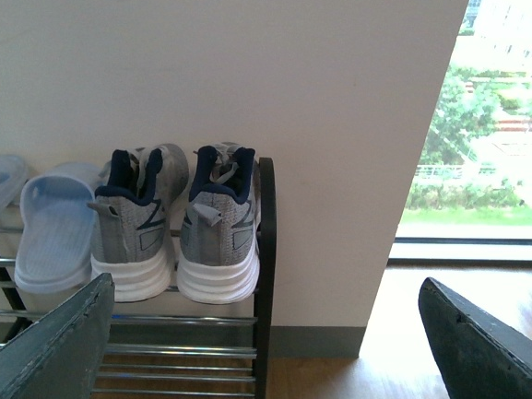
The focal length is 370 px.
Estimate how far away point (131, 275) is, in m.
0.370
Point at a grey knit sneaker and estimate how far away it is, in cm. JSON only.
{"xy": [131, 239], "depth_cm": 35.7}
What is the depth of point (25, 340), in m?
0.071
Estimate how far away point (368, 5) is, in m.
0.440
